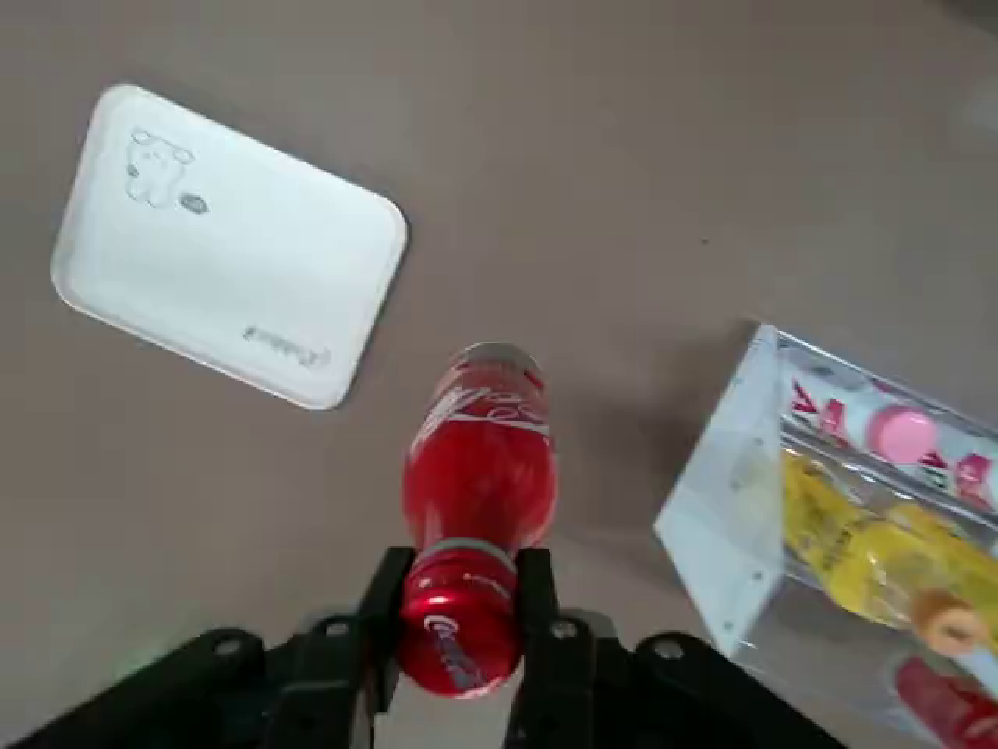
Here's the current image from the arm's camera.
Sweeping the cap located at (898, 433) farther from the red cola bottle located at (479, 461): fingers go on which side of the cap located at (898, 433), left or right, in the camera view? left
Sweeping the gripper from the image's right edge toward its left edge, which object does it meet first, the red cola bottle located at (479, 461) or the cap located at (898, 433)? the cap
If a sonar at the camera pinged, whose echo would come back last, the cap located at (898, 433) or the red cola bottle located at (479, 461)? the cap
